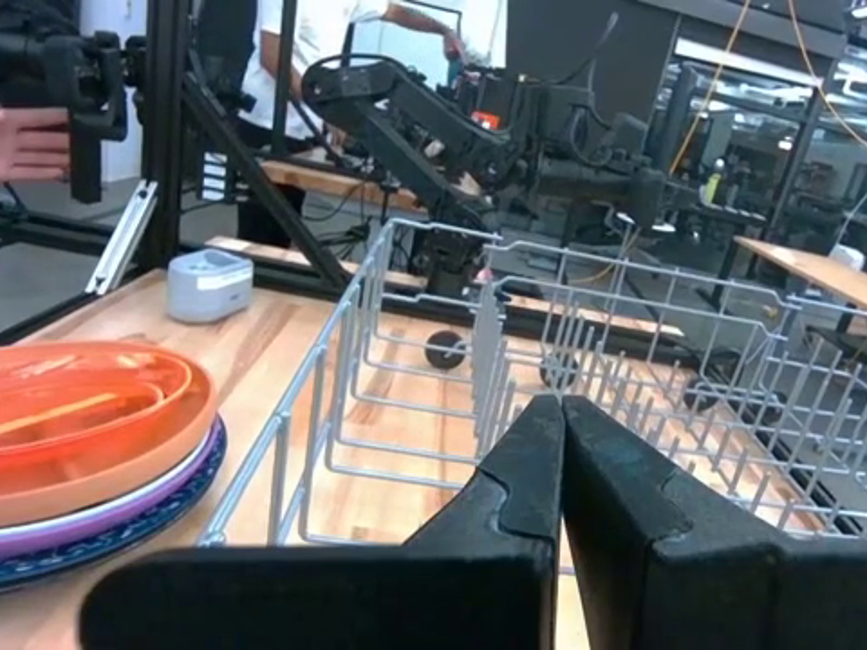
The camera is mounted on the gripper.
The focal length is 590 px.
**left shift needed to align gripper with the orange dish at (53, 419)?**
yes

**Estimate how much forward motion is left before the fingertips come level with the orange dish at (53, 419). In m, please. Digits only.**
0.204

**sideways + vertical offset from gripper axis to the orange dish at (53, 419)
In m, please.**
left: 0.285, then down: 0.119

